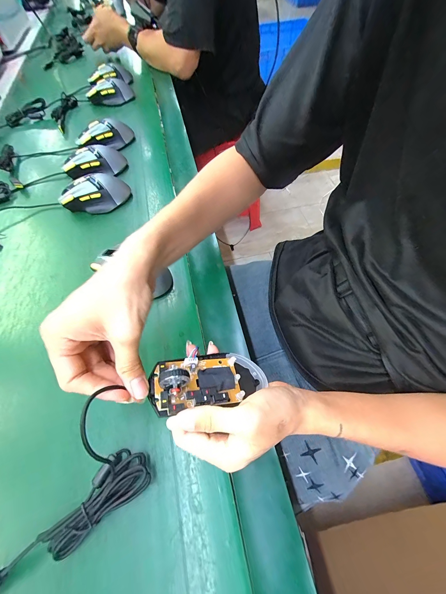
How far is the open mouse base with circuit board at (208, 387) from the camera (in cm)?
22.6
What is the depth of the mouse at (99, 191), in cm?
42.2
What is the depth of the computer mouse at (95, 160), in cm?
46.7
